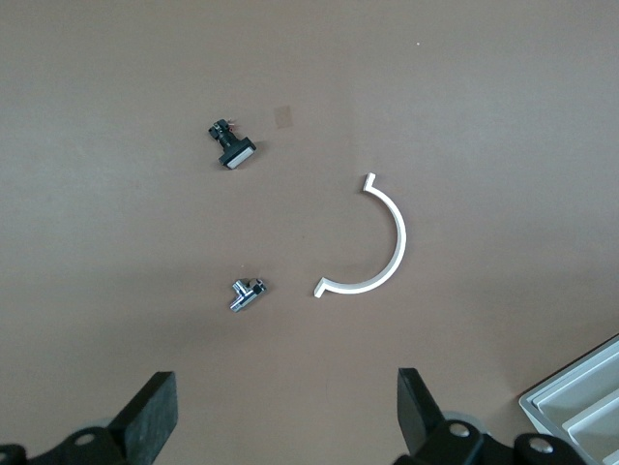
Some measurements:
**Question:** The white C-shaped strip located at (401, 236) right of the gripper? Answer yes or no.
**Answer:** yes

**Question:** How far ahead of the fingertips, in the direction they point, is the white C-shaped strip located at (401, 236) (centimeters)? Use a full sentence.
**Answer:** The remaining forward travel before the fingers are even with the white C-shaped strip located at (401, 236) is 38.1 centimeters.

